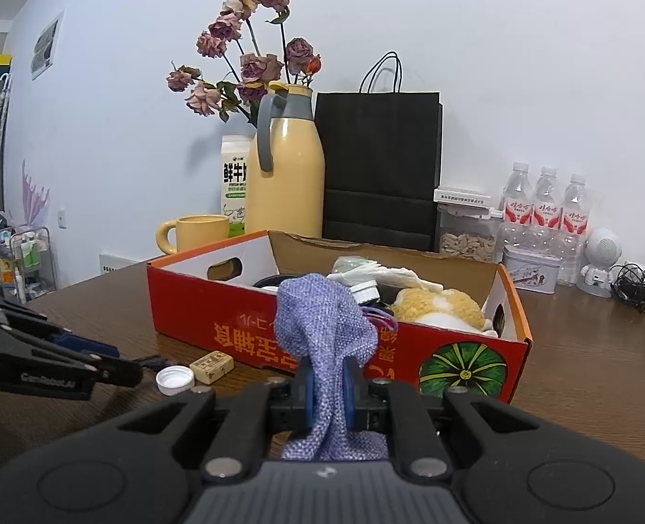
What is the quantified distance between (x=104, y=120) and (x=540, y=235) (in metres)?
1.433

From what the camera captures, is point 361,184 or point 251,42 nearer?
point 361,184

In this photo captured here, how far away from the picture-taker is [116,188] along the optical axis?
110.1cm

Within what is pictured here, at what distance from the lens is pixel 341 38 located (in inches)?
27.45

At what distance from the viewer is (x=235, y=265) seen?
0.427 metres

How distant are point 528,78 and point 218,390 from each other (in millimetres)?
771

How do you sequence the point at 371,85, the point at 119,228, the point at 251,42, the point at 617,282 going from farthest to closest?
1. the point at 119,228
2. the point at 251,42
3. the point at 371,85
4. the point at 617,282

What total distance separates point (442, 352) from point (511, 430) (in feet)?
0.478

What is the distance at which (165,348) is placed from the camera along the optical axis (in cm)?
29.6

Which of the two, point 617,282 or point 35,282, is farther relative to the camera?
point 35,282

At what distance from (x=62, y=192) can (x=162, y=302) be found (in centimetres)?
150.0

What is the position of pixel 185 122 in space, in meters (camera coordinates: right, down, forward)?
(-0.404, -0.419, 0.921)

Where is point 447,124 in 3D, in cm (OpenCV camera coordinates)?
(26.0, -29.0, 65.8)

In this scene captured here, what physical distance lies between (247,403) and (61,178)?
175.8cm

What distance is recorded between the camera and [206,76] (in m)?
0.863

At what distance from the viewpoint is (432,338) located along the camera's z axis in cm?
20.9

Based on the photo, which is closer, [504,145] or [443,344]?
[443,344]

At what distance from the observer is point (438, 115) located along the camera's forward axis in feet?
1.812

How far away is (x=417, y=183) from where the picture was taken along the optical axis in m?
0.599

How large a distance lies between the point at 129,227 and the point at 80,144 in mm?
514

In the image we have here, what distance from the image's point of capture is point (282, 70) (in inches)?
24.44

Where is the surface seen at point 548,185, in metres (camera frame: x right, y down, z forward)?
(0.449, -0.160, 0.580)

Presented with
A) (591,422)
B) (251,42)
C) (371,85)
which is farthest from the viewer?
(251,42)
